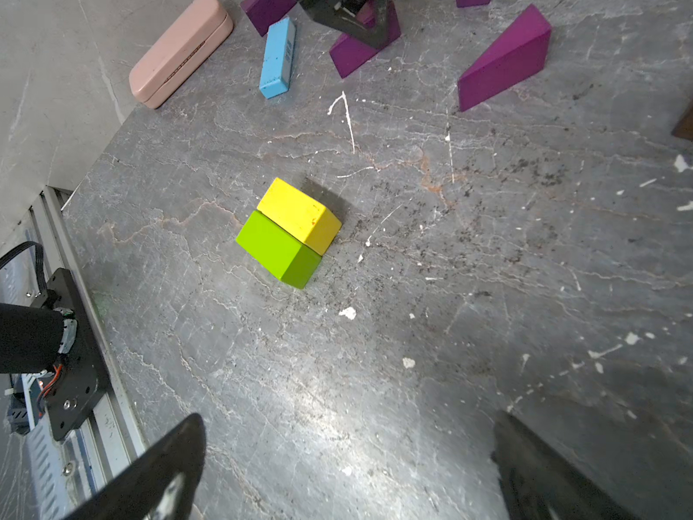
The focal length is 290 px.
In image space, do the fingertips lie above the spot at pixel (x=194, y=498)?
yes
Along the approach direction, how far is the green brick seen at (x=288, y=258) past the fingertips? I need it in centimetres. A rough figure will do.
12
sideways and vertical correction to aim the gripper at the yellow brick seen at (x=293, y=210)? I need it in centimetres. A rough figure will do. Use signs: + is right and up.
(-5, 2)
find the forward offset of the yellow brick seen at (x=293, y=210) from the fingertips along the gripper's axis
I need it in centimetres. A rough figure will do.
15
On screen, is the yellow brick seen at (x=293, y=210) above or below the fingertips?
above
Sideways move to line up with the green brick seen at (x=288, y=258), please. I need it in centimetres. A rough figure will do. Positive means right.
-5
